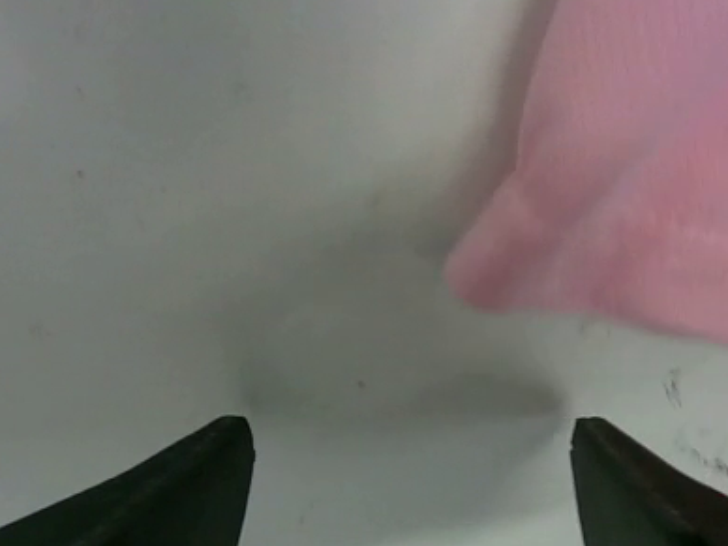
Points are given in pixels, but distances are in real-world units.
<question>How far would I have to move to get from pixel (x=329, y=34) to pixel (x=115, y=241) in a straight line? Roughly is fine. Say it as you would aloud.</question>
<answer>Five centimetres.</answer>
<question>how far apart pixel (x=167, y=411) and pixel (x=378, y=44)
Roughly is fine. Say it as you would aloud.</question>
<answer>Nine centimetres.</answer>
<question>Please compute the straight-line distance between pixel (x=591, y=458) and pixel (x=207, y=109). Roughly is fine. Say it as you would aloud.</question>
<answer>Nine centimetres.</answer>
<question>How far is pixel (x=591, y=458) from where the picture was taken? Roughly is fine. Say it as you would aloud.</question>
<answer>Thirteen centimetres.</answer>
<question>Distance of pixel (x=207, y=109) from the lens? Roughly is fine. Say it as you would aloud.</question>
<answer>Twelve centimetres.</answer>
